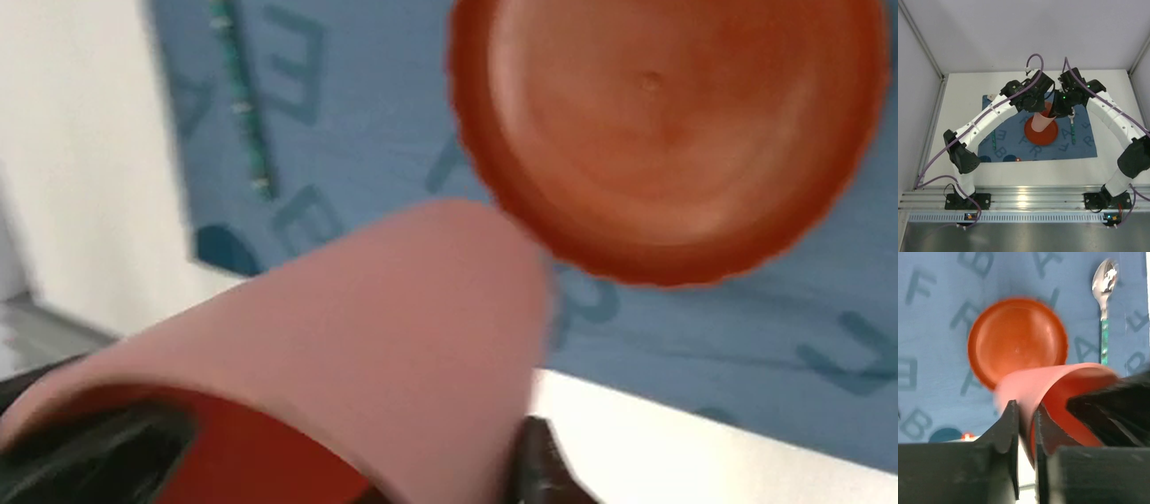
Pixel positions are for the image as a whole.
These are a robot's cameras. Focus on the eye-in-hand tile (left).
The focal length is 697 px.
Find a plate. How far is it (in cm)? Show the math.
Position in the image: (665, 80)
Edge pixels: (452, 96), (886, 96)
Apparent span = 886 - 452 = 434 px
Real span ~ 17.5 cm
Depth = focal length * real span / apparent span = 697 * 17.5 / 434 = 28.1 cm
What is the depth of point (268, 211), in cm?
44.2
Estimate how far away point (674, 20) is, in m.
0.271
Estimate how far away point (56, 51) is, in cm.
47.8
